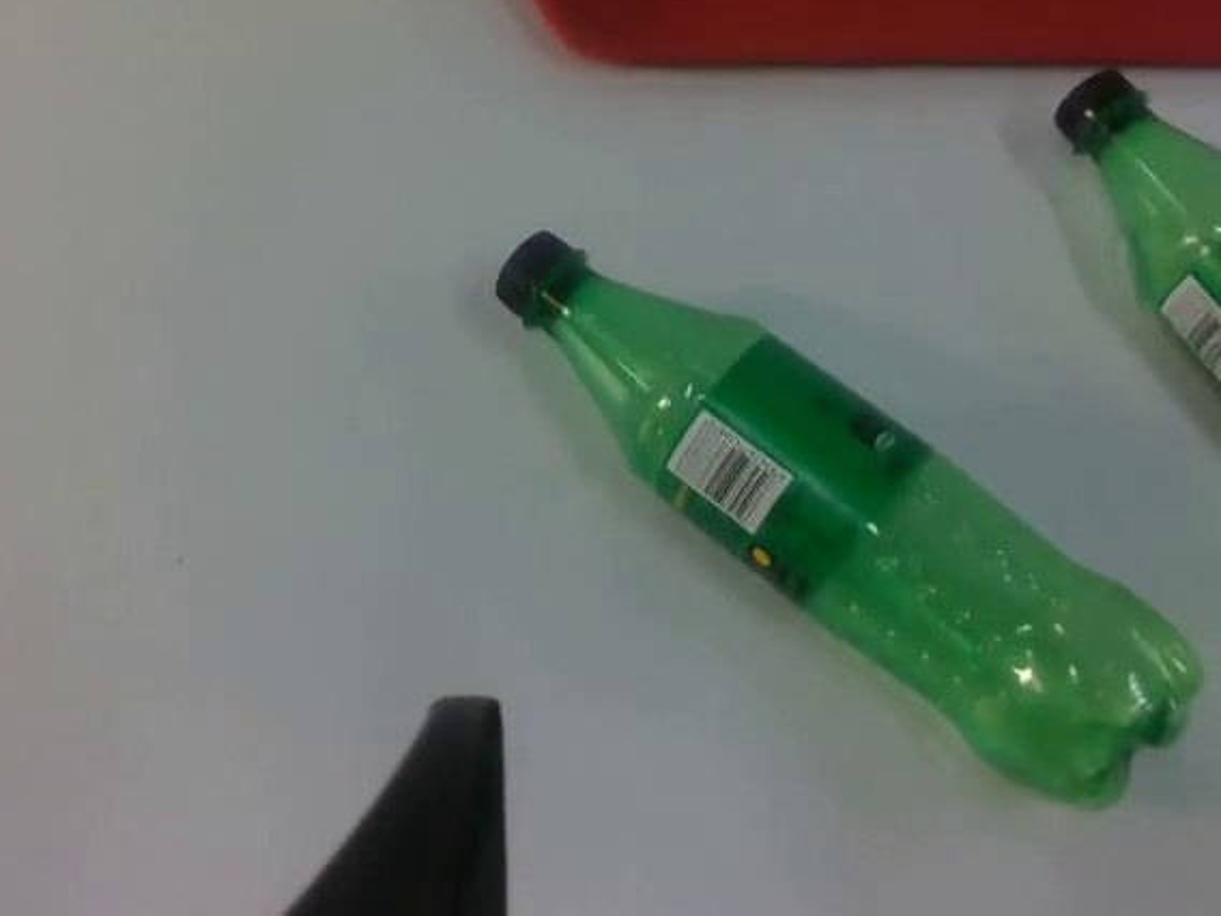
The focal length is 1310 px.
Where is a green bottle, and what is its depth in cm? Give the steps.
Location: (1056, 669)
Endpoints: (507, 262), (1148, 743)
Span in the image = √((1148 - 507)² + (743 - 262)²) = 801 px
Physical span ≈ 23.8 cm
Distance from the camera = focal length · physical span / span in the image = 1310 · 23.8 / 801 = 38.9 cm
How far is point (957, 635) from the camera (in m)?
0.374
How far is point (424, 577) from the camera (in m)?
0.413
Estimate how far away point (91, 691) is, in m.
0.386
